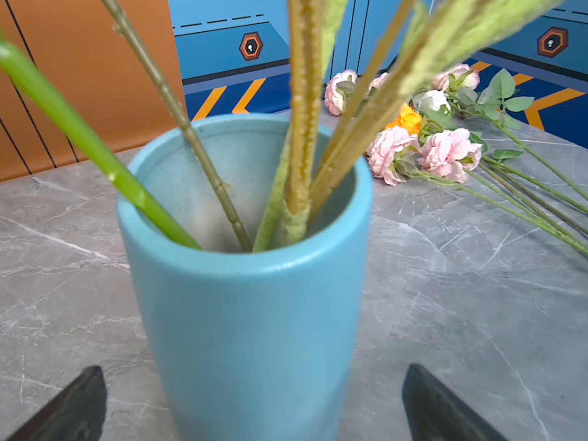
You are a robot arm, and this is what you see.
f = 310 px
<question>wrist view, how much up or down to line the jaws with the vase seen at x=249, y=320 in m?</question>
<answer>Nudge it 0.037 metres up.</answer>
